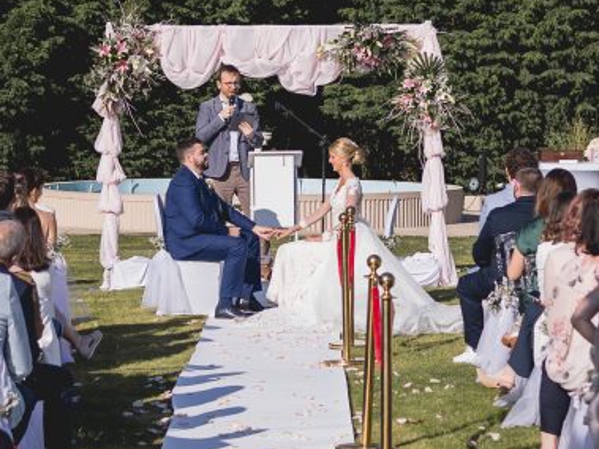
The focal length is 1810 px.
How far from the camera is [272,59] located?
74.5ft

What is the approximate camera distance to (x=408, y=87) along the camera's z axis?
19687 mm

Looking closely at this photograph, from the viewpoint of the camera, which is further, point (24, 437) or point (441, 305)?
point (441, 305)

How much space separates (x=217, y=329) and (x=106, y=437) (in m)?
4.56

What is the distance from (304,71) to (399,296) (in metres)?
8.34

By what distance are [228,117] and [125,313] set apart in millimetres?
2855

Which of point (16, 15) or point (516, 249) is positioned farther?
point (16, 15)

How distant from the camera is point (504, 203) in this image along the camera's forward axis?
41.0 ft

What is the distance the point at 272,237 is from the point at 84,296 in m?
2.29

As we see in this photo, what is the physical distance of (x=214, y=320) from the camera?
605 inches

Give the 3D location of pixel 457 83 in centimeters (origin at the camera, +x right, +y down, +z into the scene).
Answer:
(264, -236, 3023)

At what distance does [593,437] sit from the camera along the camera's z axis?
7959 mm

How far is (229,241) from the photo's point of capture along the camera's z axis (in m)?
15.5

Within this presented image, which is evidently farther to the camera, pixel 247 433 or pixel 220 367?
pixel 220 367

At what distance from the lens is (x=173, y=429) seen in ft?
33.9

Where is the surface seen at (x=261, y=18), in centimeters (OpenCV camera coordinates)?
(-66, -359, 3136)

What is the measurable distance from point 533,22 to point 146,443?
21209 mm

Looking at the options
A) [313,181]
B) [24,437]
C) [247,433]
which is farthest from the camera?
[313,181]

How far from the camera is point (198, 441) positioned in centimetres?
998

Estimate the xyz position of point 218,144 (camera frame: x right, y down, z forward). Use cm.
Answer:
(-82, -81, 1829)

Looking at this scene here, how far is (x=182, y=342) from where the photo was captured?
14202 mm

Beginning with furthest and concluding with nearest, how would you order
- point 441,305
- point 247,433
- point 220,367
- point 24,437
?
point 441,305 > point 220,367 > point 247,433 > point 24,437

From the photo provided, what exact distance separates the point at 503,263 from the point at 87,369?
10.8 ft
